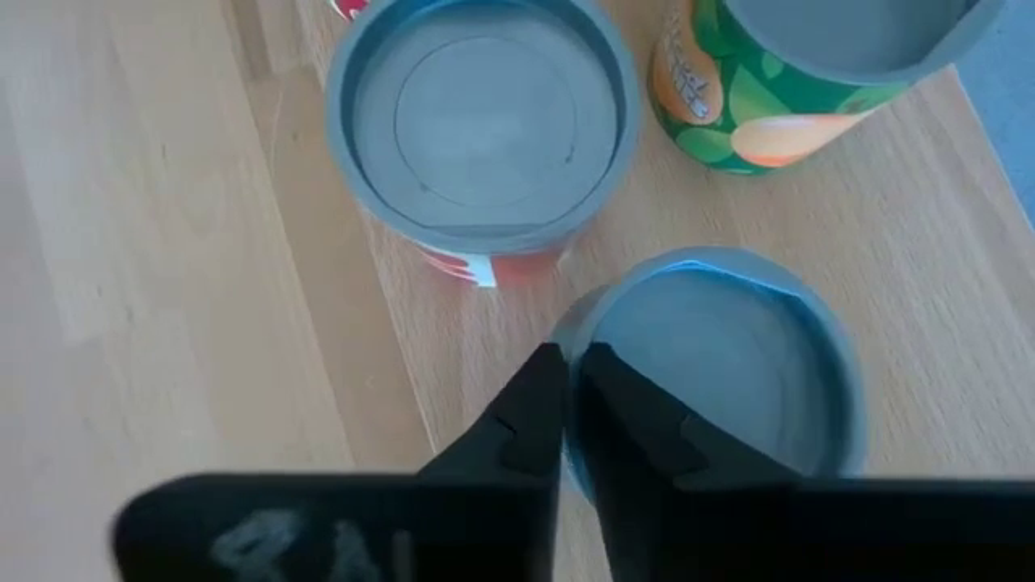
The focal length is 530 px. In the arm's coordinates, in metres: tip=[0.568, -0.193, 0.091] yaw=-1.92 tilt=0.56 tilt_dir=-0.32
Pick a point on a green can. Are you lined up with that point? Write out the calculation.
Green can: pixel (773, 71)
Where the gripper would land: (547, 384)
Error right in the picture ~ 0.047 m
Error up in the picture ~ 0.067 m
Picture right, in the arm's axes = (cos(yaw), sin(yaw)) = (cos(-1.92), sin(-1.92)) = (-0.342, -0.940)
Picture up, in the arm's axes = (-sin(yaw), cos(yaw)) = (0.940, -0.342)
Move = error right * picture right + error up * picture up = 0.047 * (-0.342, -0.940) + 0.067 * (0.940, -0.342) = (0.047, -0.067) m
Goal = tip + move = (0.568, -0.193) + (0.047, -0.067) = (0.615, -0.260) m
Distance to move = sqrt(0.047**2 + (-0.067)**2) = 0.082 m
Lined up (within 0.02 m)? 0.082 >= 0.02, so no
